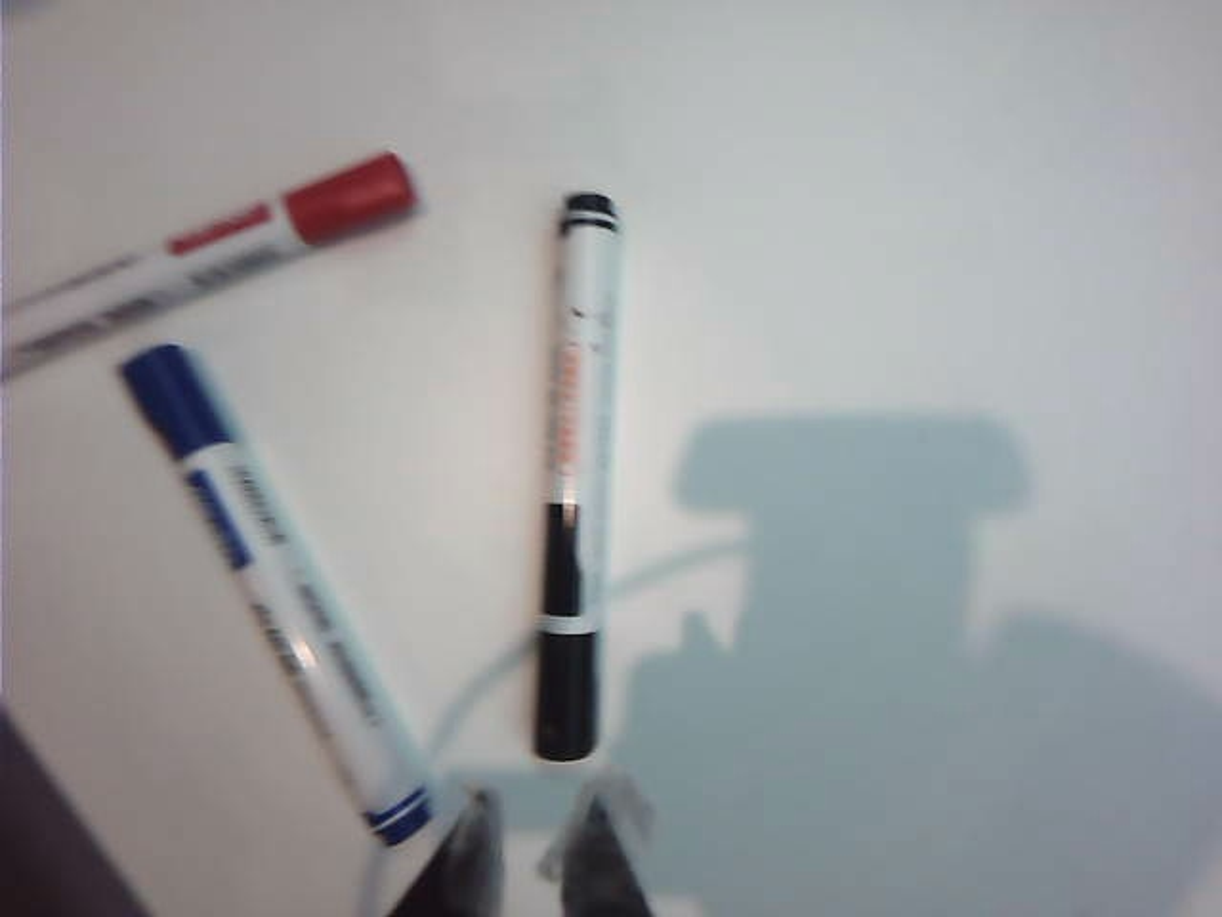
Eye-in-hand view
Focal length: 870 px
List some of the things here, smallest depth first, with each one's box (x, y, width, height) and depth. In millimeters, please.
1. black marker: [535, 193, 84, 567]; 214 mm
2. blue marker: [122, 346, 310, 500]; 220 mm
3. red marker: [2, 153, 414, 223]; 229 mm

